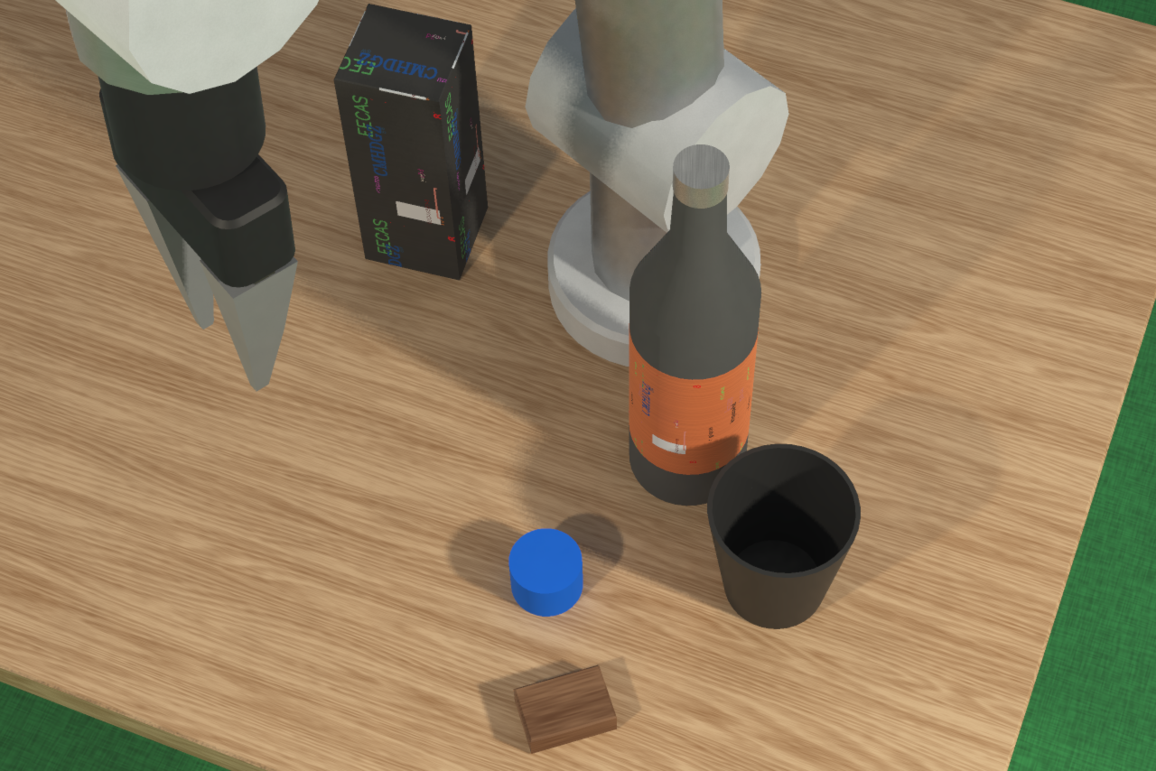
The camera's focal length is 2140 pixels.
[request] If I drew a straight line from the block at (565,709) to the cup at (781,531), how long would it be?
[A] 0.05 m
[B] 0.18 m
[C] 0.35 m
[D] 0.09 m
[reply] [B] 0.18 m
[request] Camera-to-box at (414,139) range?
[A] 5.68 m
[B] 11.66 m
[C] 1.34 m
[D] 2.76 m
[reply] [C] 1.34 m
[request] Say the depth of the cup at (781,531).
[A] 1.90 m
[B] 2.70 m
[C] 0.94 m
[D] 1.34 m
[reply] [D] 1.34 m
[request] I want the one farther from the camera, the block at (565,709) or the spot at pixel (584,174).
[A] the spot at pixel (584,174)
[B] the block at (565,709)
[reply] [A] the spot at pixel (584,174)
[request] How far apart are the bottle at (692,339) and the box at (414,139) in real space, point to point?
[A] 0.12 m
[B] 0.25 m
[reply] [B] 0.25 m
[request] Quick check: how far is the spot at pixel (555,449) from the spot at pixel (553,701)?
[A] 0.09 m
[B] 0.06 m
[C] 0.19 m
[D] 0.13 m
[reply] [C] 0.19 m
[request] From this vantage point, how far off is the bottle at (692,339)?
[A] 1.21 m
[B] 0.77 m
[C] 0.49 m
[reply] [A] 1.21 m
[request] Are the camera and the spot at pixel (553,701) separated by more than 0.7 m?
[A] No
[B] Yes
[reply] [B] Yes
